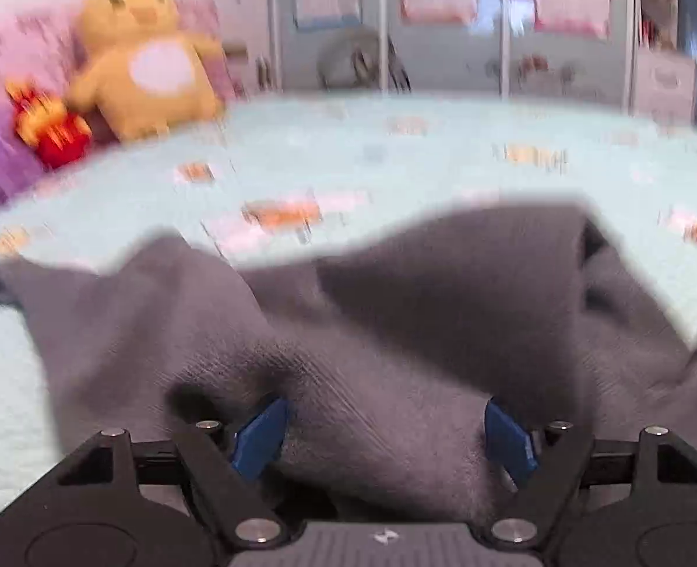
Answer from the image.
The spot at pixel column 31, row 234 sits 56.9 centimetres from the camera.
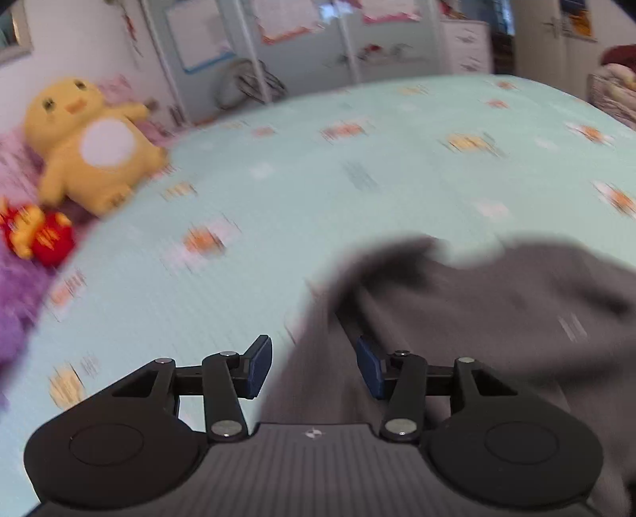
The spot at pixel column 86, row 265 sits 56.7 centimetres from the camera.
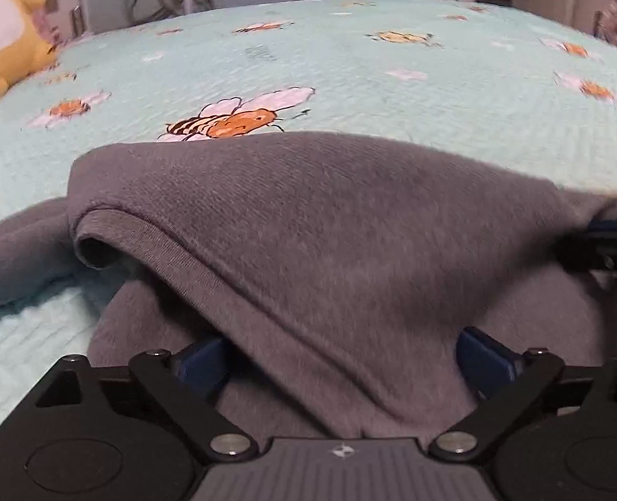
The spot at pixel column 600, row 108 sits 36.7 centimetres from the camera.
